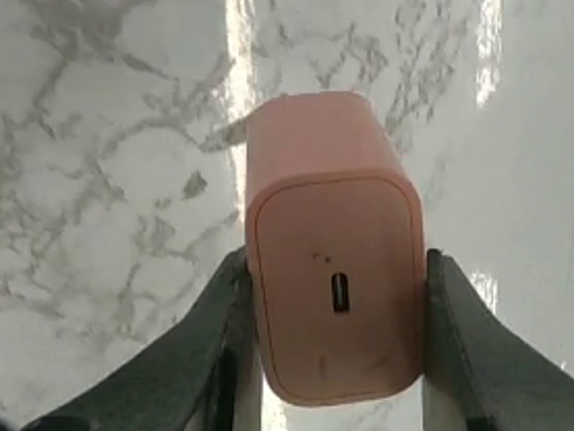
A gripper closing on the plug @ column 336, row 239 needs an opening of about 3 cm.
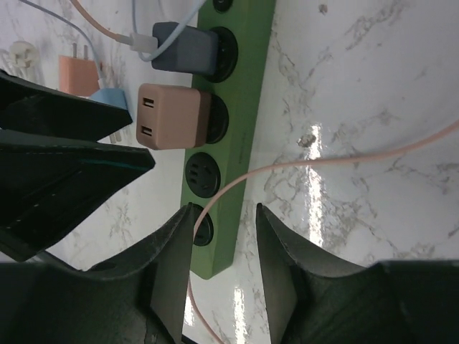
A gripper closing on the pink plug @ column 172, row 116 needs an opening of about 5 cm.
